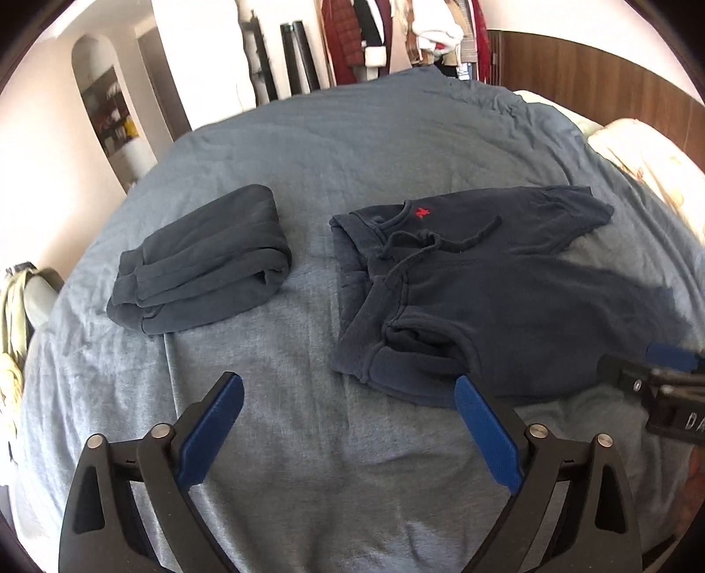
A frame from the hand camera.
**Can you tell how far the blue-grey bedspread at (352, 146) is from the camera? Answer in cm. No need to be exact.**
52 cm

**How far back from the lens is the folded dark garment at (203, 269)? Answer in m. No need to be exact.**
0.25 m

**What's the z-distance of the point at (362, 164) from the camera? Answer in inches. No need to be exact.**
18 in

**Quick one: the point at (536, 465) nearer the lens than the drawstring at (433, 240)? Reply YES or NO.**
YES

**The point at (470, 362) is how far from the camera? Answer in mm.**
167 mm

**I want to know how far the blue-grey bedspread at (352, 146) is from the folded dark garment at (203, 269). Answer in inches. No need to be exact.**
17 in

